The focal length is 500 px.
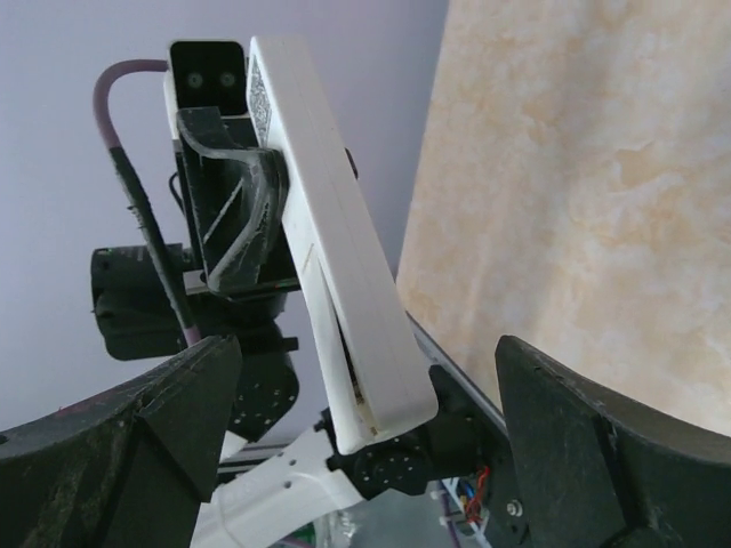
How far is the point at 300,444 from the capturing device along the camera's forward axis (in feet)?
1.43

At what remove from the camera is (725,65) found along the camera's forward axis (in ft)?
0.91

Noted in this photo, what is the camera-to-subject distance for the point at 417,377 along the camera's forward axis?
136 mm

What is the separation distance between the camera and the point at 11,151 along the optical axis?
53.9 centimetres

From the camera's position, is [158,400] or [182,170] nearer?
[158,400]

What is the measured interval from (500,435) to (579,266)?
0.585 feet

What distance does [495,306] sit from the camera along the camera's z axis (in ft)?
1.56

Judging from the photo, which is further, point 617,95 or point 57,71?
point 57,71

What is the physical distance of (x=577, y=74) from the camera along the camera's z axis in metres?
0.38

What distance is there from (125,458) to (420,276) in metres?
0.55

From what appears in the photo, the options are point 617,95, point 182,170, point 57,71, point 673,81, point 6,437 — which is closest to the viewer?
point 6,437

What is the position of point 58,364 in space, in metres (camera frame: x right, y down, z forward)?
(-0.397, 0.118, 0.641)

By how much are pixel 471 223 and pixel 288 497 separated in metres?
0.32

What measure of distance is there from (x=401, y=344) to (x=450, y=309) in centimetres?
42.1

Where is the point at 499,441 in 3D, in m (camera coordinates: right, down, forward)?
(0.123, 0.154, 0.448)

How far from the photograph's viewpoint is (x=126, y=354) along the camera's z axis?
0.31 meters

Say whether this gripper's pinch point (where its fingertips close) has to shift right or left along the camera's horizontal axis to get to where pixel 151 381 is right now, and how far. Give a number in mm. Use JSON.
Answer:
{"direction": "left", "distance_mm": 43}

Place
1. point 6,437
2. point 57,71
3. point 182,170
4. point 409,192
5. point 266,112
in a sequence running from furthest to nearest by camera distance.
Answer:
1. point 409,192
2. point 57,71
3. point 182,170
4. point 266,112
5. point 6,437

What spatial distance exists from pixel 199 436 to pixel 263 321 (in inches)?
8.66

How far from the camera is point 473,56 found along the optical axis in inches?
20.52

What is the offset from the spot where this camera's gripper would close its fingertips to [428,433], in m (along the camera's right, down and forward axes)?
(0.059, 0.126, 0.305)

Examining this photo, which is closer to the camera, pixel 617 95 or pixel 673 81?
pixel 673 81

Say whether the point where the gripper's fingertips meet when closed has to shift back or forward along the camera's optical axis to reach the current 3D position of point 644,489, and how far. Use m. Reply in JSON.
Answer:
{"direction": "back", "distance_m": 0.083}

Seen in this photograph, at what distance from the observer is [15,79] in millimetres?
517

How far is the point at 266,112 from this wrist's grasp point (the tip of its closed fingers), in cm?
9.3

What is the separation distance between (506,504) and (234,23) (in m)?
0.57

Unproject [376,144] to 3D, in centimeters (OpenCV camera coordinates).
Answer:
(1.5, -17.4, 66.7)
